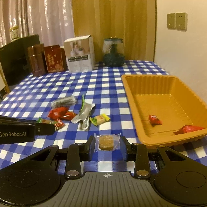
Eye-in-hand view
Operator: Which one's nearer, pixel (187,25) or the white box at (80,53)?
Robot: Pixel (187,25) is the nearer one.
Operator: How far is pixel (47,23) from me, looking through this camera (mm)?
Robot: Its depth is about 1199 millimeters.
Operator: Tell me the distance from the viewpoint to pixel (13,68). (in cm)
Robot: Pixel (13,68) sits about 78.7 centimeters away.
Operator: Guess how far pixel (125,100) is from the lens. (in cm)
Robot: That's 38.4 centimeters.
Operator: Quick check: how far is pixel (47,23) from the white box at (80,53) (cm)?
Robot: My estimate is 120.6 centimeters.
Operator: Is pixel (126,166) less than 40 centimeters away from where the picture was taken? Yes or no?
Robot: Yes.
